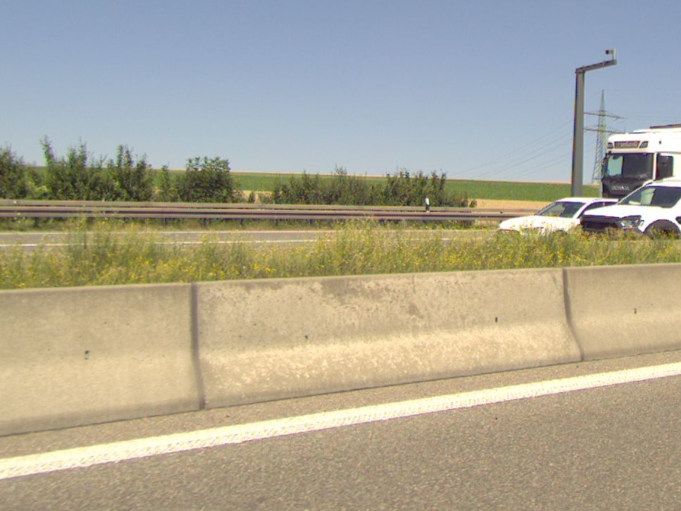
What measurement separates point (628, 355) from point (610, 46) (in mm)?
30883

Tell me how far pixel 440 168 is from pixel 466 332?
27.7 m

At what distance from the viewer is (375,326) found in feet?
19.8

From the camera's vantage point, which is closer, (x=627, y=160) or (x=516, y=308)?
(x=516, y=308)

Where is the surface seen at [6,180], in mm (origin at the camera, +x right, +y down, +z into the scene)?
(-11198, -2439, 25889)

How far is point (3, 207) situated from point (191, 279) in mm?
19492

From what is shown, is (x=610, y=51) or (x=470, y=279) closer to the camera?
(x=470, y=279)

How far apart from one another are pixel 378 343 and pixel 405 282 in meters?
0.56

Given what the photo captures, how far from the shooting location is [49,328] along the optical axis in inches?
195

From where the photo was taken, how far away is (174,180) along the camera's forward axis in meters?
29.1

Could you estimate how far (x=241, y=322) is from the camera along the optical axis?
5.46 m

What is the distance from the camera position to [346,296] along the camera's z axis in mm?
5947

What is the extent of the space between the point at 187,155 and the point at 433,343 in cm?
2477

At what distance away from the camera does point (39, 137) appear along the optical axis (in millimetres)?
27282

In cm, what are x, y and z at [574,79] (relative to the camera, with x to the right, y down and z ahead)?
(1158, -833, 3591)

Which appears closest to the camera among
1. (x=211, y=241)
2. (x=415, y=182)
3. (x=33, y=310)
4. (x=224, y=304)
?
(x=33, y=310)

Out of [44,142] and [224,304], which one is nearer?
[224,304]

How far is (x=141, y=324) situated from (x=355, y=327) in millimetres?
1631

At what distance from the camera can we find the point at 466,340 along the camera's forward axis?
6414mm

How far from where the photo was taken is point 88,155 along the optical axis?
90.1ft

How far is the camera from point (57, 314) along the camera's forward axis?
16.3 ft

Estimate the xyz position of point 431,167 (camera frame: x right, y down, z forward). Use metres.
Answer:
(4.17, -3.83, 33.86)

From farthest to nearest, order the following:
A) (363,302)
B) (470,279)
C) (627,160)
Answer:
(627,160) > (470,279) > (363,302)
